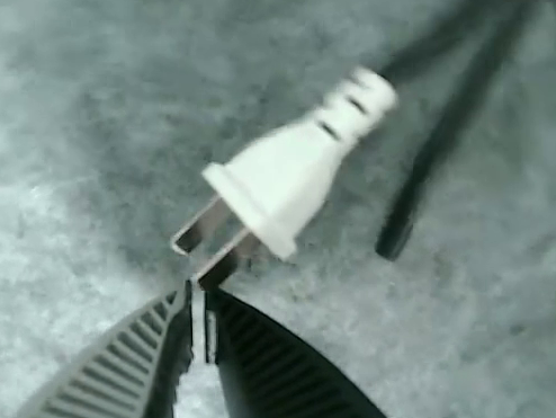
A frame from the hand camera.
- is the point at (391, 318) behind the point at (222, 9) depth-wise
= yes
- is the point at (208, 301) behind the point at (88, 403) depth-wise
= yes
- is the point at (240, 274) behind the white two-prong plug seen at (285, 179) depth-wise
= yes
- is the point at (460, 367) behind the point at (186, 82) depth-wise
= yes
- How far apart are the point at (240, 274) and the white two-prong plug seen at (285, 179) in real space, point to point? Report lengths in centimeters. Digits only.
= 3.5
